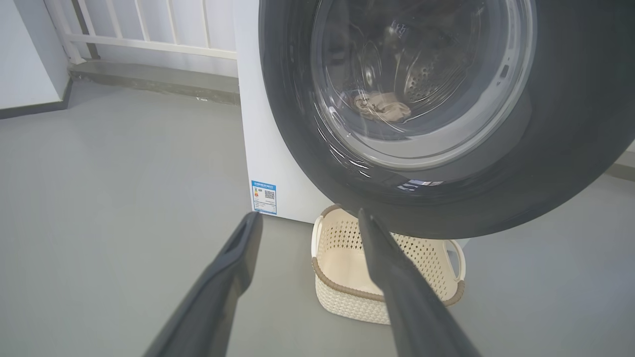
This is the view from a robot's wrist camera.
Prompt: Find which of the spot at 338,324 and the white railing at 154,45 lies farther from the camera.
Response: The white railing at 154,45.

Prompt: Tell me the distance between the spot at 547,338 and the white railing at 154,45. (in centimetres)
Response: Roughly 186.2 cm.

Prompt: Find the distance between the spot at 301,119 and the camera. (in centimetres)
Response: Roughly 46.4 cm.

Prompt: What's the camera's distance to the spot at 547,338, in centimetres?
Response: Roughly 49.0 cm.

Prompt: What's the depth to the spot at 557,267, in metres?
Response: Roughly 0.655 m.

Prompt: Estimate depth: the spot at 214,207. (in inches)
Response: Roughly 28.1 in.

